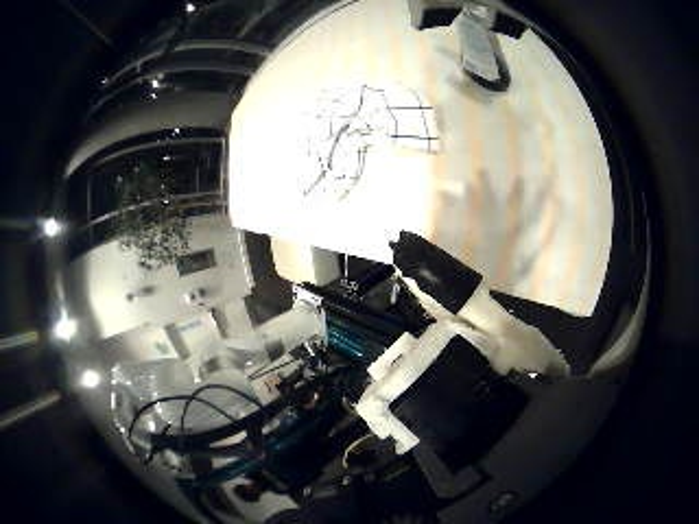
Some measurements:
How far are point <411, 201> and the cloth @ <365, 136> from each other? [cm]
16.0 cm

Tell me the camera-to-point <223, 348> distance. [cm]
28.0 cm

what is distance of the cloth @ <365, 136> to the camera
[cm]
28.2 cm

